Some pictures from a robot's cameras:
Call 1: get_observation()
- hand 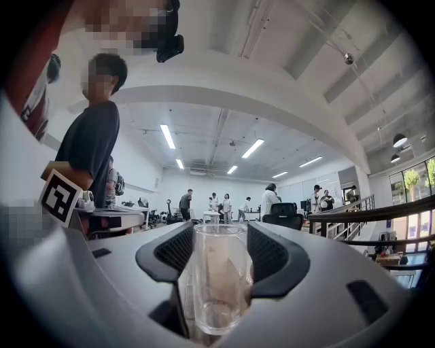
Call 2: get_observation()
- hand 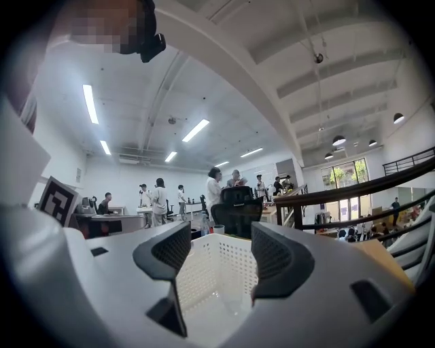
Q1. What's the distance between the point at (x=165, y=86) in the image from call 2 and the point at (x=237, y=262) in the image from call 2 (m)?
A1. 3.02 m.

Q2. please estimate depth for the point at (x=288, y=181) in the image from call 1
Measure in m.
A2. 5.75 m.

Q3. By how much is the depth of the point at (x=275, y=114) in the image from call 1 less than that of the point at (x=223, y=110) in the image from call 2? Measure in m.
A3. 1.96 m.

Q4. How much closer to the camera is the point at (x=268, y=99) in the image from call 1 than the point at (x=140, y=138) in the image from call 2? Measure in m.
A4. 2.39 m.

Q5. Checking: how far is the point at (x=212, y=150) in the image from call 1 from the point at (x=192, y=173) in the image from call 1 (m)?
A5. 2.22 m.

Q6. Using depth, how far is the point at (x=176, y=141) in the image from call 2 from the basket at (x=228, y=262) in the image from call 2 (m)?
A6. 4.84 m.

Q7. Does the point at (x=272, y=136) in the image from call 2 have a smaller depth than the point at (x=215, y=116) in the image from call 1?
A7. No.

